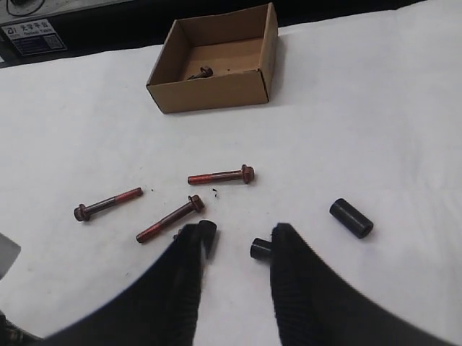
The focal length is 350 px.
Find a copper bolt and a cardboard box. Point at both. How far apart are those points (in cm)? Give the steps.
Copper bolt: pixel (246, 173), depth ≈ 35.7 cm
Cardboard box: pixel (234, 42), depth ≈ 53.9 cm
Offset across the image ≈ 19.1 cm
Depth offset = 53.9 - 35.7 = 18.2 cm
Total distance = sqrt(offset across the image^2 + depth offset^2) = sqrt(19.1^2 + 18.2^2) = 26.4 cm
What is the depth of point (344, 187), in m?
0.336
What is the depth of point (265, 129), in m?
0.413
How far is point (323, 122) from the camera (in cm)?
39.8
